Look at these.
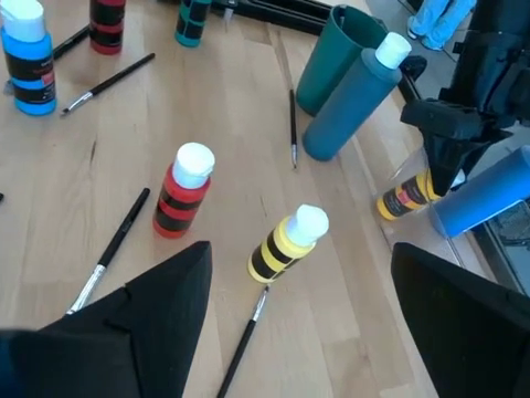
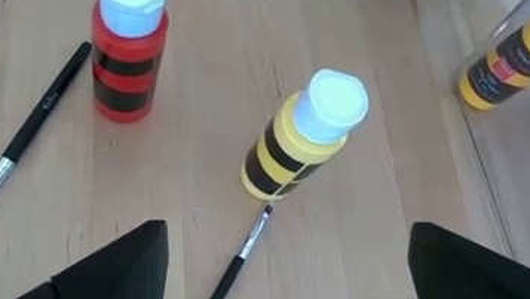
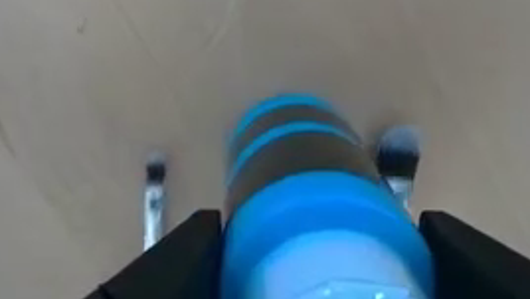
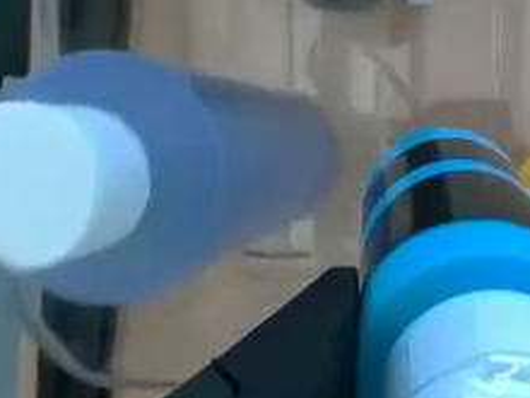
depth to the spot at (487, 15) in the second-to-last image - 159 millimetres
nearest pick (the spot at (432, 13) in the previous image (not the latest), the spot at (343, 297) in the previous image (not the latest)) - the spot at (343, 297) in the previous image (not the latest)
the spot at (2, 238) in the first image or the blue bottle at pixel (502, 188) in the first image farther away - the blue bottle at pixel (502, 188) in the first image
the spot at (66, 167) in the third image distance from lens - 165 millimetres
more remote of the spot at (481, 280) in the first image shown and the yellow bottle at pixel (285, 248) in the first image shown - the yellow bottle at pixel (285, 248) in the first image shown
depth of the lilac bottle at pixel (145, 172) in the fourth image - 147 millimetres
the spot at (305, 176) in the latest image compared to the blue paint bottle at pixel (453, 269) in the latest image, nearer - the blue paint bottle at pixel (453, 269) in the latest image
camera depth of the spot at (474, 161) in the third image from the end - 340 millimetres
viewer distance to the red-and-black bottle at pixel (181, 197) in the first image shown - 269 millimetres
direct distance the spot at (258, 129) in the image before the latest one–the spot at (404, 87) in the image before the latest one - 46 millimetres
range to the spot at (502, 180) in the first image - 382 millimetres
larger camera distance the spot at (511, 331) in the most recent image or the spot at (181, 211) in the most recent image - the spot at (181, 211) in the most recent image
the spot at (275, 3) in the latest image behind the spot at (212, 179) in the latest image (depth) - 132 millimetres
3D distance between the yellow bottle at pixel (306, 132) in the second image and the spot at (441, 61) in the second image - 203 millimetres
